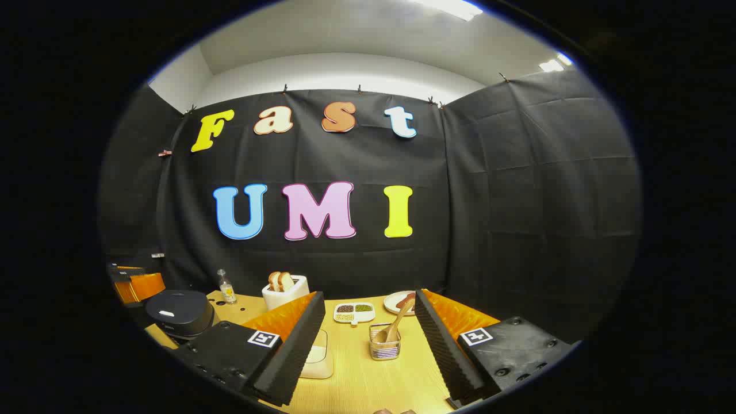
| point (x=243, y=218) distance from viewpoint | 0.767m |
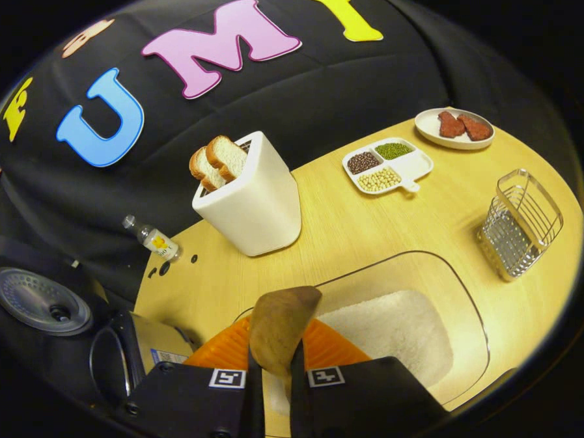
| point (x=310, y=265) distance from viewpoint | 0.311m |
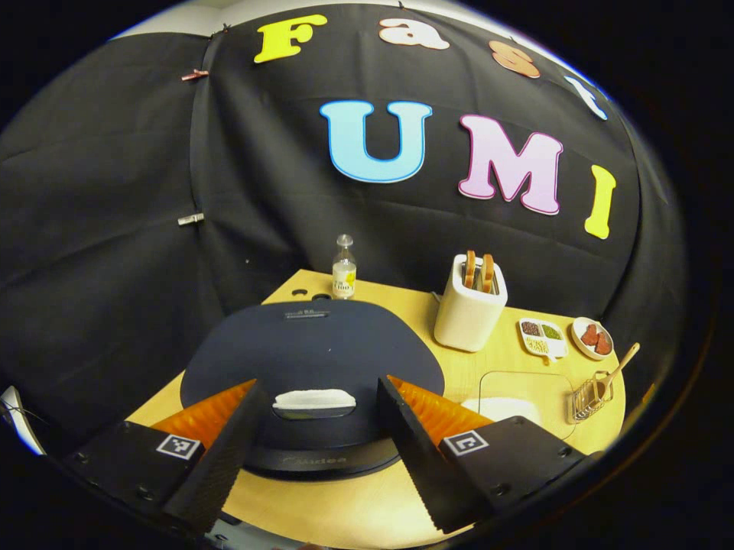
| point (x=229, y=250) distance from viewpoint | 0.819m |
